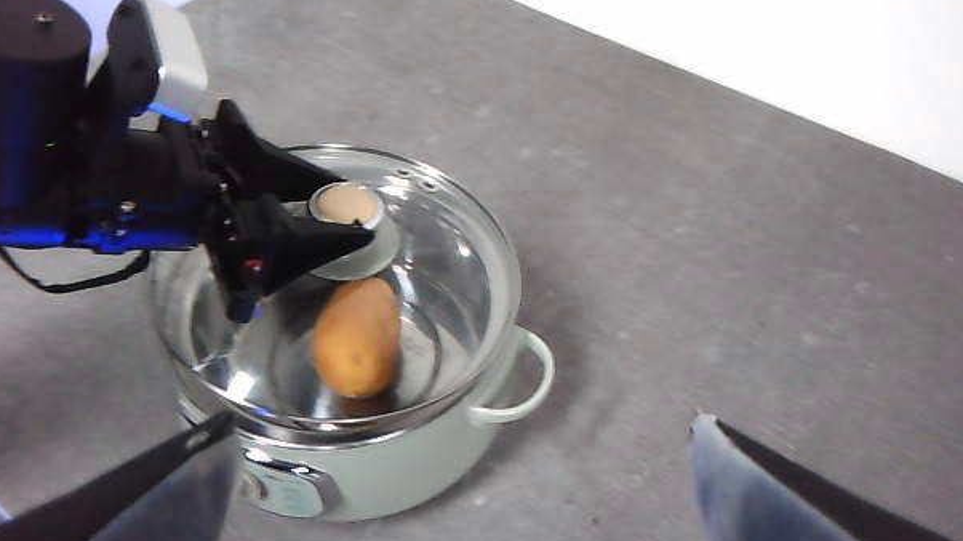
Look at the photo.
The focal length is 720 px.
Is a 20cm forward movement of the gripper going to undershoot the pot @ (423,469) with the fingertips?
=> yes
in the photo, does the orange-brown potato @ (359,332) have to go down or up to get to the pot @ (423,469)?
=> down
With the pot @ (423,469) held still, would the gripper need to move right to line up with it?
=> no
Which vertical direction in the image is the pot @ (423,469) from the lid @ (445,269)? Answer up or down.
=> down
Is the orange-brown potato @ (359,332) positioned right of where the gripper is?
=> no
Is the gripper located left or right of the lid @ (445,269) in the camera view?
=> right
